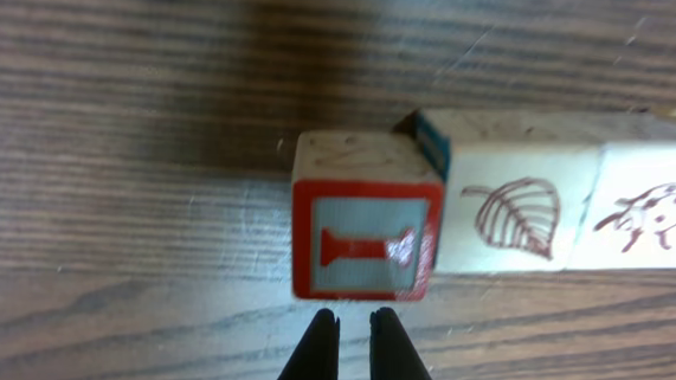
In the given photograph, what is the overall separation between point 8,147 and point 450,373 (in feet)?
0.500

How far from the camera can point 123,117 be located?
96 millimetres

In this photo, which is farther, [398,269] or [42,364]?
[42,364]

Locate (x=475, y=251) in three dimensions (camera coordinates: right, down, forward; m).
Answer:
(0.029, 0.013, 0.080)

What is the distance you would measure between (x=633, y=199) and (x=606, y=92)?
35mm

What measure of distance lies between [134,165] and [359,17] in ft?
0.223

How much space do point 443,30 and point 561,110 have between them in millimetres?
39

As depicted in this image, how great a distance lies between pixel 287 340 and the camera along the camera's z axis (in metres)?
0.129

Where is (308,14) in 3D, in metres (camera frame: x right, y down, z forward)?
(-0.007, -0.040, 0.088)

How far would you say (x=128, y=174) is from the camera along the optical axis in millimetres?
102

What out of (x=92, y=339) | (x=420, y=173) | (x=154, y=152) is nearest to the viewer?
(x=420, y=173)

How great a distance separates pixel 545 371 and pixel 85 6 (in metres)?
0.181

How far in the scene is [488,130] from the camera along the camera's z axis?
80mm

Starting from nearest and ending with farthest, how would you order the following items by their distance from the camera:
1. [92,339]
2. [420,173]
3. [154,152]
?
[420,173], [154,152], [92,339]

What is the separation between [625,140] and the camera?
0.246 feet

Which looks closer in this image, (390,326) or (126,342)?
(390,326)

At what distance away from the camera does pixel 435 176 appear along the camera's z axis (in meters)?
0.076

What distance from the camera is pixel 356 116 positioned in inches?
3.84

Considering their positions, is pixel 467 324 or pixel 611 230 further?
pixel 467 324

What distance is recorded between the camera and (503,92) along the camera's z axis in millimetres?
96

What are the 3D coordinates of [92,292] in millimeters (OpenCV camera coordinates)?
(-74, 31, 118)

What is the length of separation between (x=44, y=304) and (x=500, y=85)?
147 millimetres

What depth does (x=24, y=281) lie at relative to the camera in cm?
11.6
